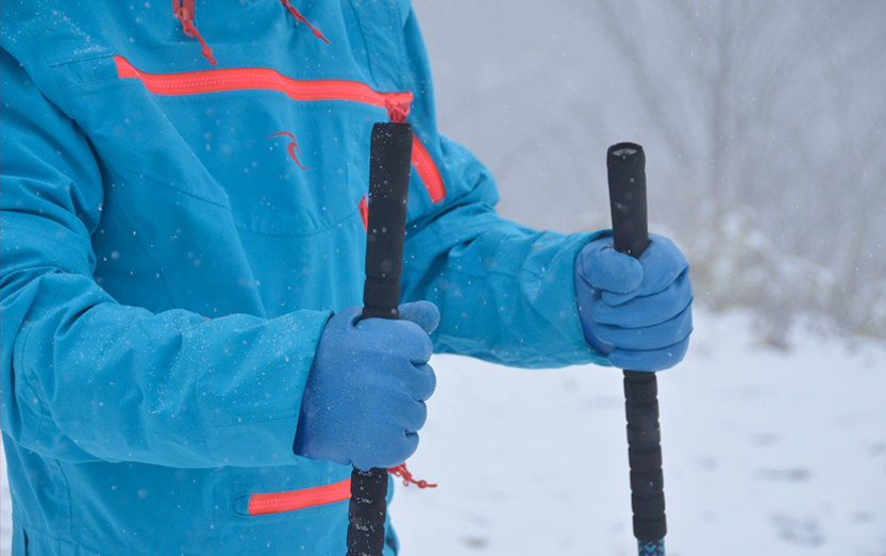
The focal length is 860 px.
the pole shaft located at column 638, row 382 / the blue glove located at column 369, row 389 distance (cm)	29.0
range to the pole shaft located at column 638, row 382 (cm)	72.7
